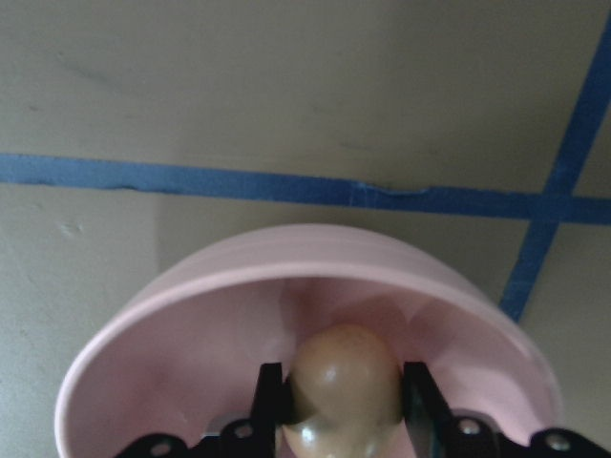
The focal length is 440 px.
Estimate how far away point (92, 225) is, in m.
0.145
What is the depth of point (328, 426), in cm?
13.4
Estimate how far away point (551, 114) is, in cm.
12.9
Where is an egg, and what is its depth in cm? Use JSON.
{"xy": [345, 376], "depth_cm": 13.6}
